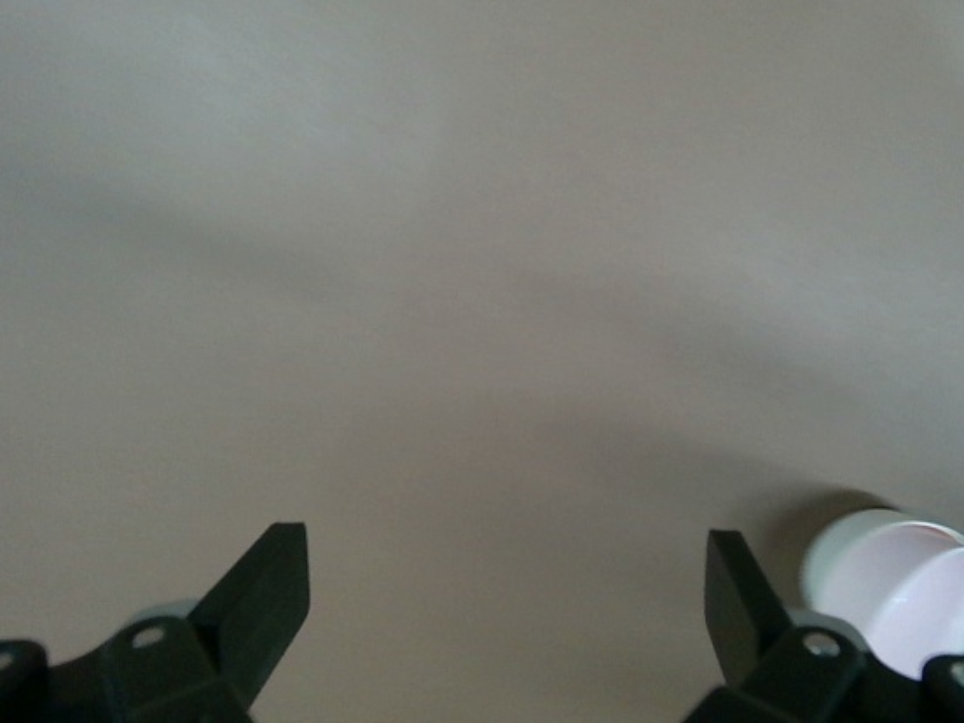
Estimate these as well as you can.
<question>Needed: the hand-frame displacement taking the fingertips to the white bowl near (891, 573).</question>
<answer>21.6 cm right, 11.7 cm down, 23.2 cm forward.</answer>
